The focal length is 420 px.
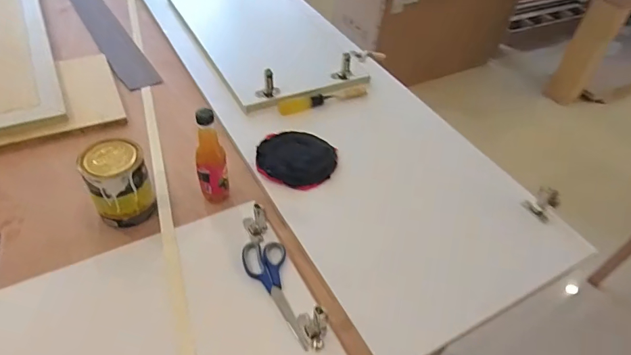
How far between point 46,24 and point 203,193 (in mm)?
827

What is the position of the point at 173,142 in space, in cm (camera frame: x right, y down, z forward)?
(-32.0, -7.8, 95.4)

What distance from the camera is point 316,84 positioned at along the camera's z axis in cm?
108.2

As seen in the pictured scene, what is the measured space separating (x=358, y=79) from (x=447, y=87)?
1.819 m

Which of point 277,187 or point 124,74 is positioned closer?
point 277,187

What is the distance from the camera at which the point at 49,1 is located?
4.335 feet

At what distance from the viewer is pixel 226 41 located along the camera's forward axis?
4.062 feet

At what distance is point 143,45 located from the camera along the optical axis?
1218 mm

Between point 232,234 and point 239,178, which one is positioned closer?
point 232,234

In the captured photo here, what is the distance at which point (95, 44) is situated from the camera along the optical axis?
3.959 ft

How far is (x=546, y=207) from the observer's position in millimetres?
841

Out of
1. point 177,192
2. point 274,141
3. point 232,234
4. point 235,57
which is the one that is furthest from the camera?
point 235,57

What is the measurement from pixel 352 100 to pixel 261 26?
436mm

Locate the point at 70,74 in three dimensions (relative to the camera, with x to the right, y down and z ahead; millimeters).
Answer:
(-610, -256, 1063)

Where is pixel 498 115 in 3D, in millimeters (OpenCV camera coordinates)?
(1155, -389, 2705)

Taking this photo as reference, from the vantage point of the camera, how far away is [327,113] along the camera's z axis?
1.010 meters

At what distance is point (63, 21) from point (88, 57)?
0.718ft

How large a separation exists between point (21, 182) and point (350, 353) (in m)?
0.713

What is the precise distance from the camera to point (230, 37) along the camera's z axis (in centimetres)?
125.5

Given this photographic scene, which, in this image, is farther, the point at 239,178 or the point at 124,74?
the point at 124,74

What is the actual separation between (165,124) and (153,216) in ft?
0.901

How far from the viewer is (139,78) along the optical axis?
43.05 inches

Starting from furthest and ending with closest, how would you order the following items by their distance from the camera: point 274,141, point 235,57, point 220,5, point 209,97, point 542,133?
point 542,133, point 220,5, point 235,57, point 209,97, point 274,141
